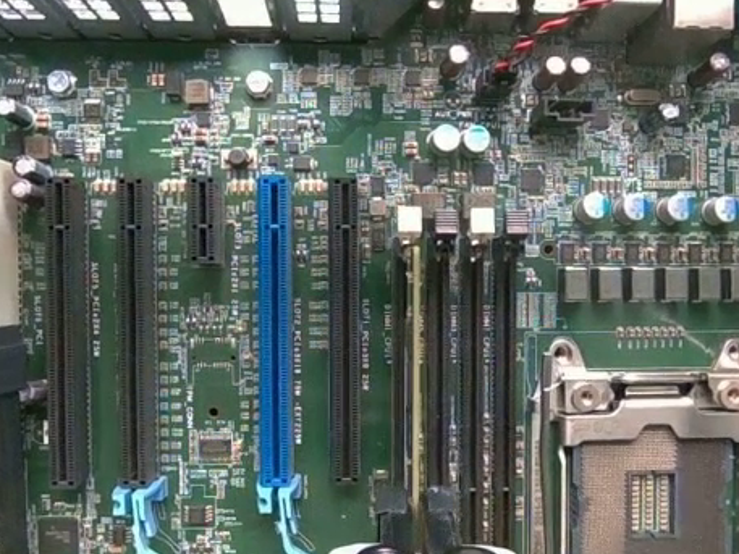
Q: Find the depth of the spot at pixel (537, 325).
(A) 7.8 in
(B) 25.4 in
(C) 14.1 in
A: A
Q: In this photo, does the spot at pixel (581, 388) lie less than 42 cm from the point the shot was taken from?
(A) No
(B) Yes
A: B
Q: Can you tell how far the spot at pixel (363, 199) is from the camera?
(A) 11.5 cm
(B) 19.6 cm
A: B
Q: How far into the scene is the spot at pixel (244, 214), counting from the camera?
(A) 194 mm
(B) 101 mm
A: A
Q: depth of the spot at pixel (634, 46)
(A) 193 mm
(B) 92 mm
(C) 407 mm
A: A
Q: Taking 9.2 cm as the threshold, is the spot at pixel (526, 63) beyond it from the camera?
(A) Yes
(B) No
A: A
